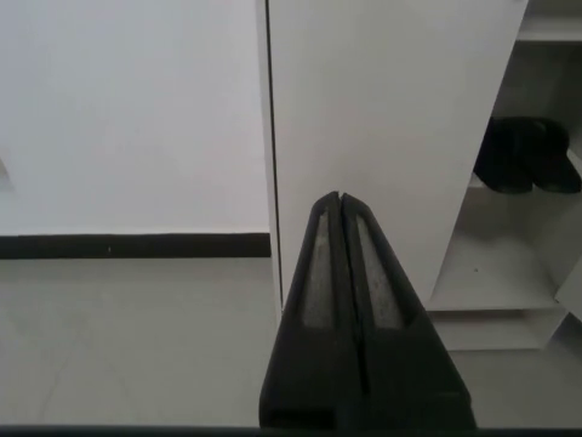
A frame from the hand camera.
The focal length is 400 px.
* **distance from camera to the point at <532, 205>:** 74.1 centimeters
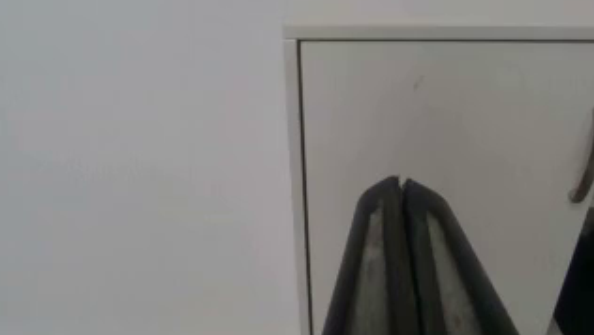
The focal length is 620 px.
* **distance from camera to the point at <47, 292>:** 97.0 centimeters
